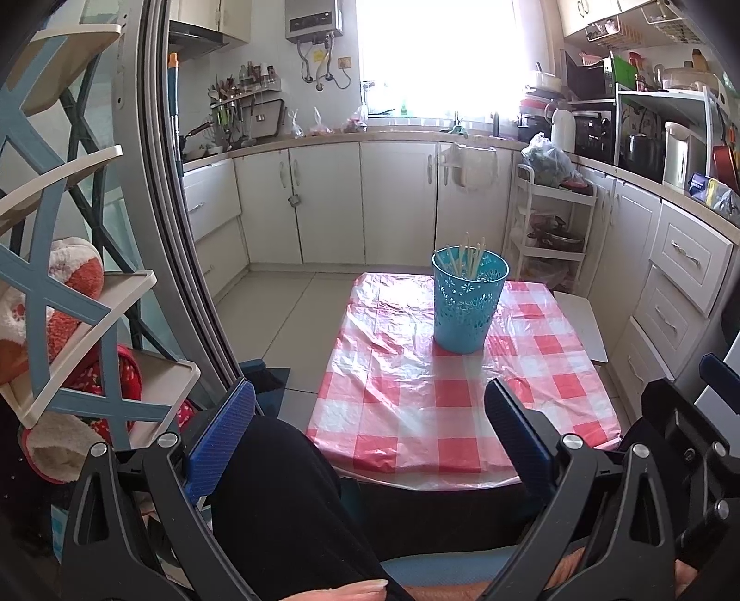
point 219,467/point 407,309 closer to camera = point 219,467
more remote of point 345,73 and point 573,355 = point 345,73
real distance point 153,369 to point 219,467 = 16.4 in
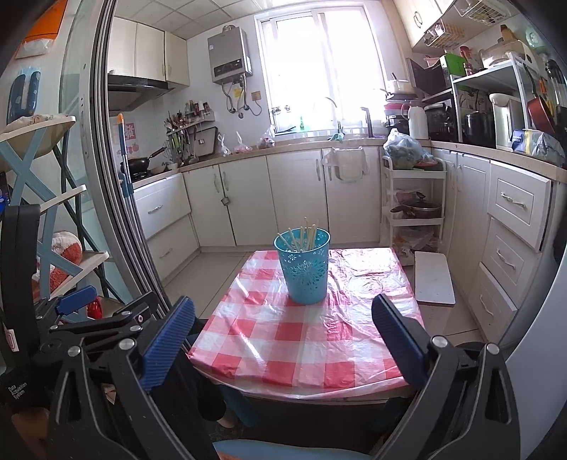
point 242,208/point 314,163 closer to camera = point 314,163
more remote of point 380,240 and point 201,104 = point 201,104
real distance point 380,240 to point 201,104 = 77.3 in
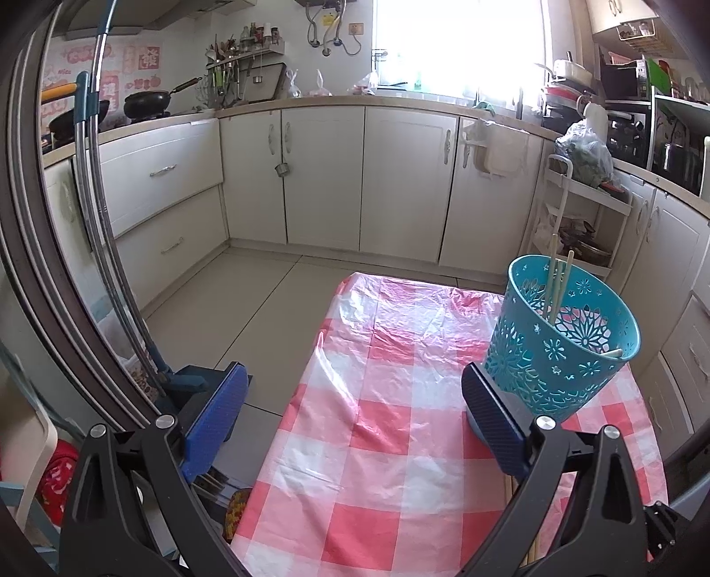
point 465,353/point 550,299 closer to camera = point 550,299
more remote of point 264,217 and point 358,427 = point 264,217
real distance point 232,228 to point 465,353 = 54.8 in
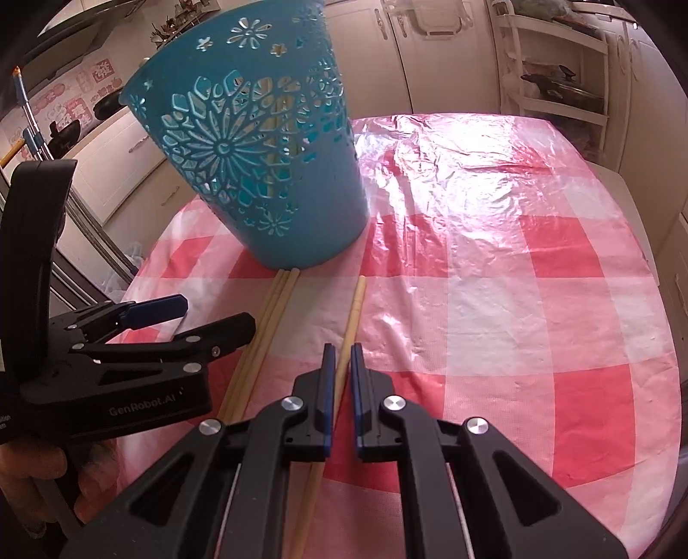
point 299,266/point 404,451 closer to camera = point 404,451
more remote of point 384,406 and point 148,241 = point 148,241
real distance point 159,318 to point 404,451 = 7.5 in
